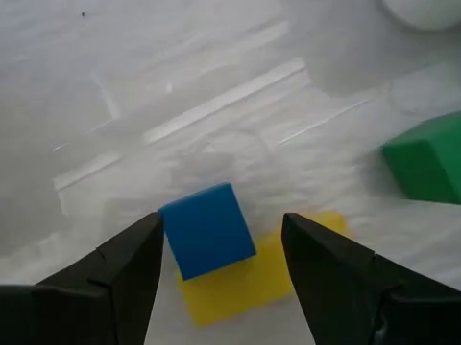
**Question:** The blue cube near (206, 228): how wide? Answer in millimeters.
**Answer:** 30 mm

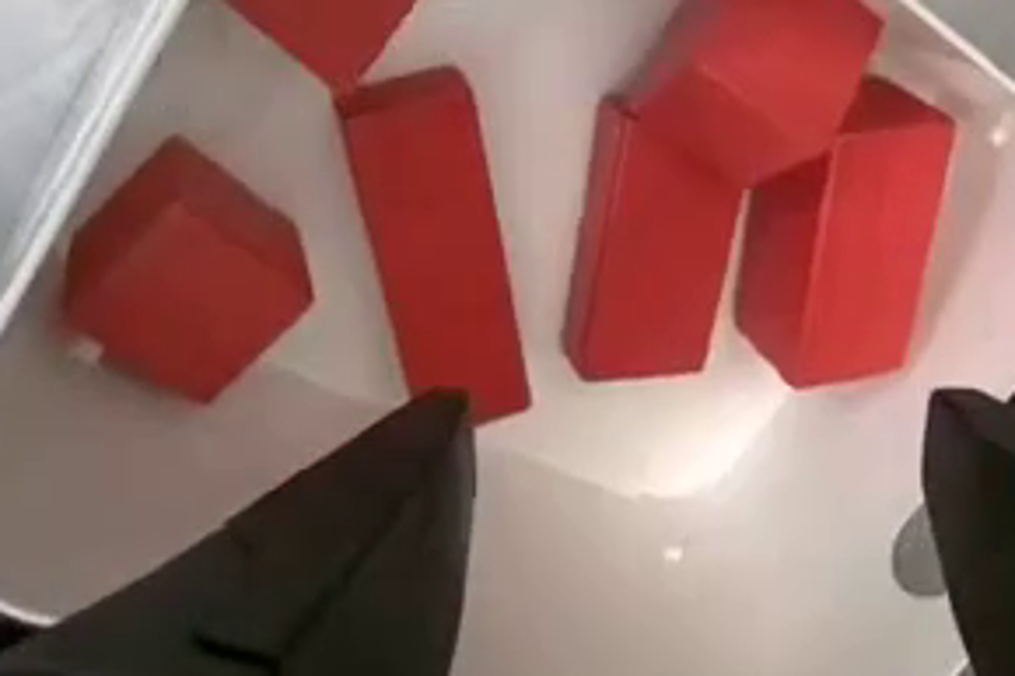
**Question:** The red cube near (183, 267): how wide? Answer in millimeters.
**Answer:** 36 mm

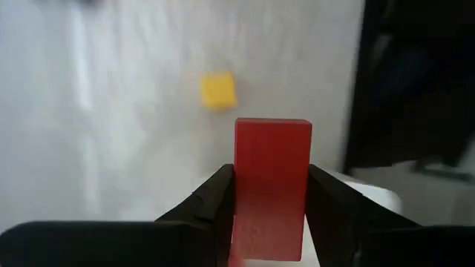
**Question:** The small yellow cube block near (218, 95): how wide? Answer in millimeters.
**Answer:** 31 mm

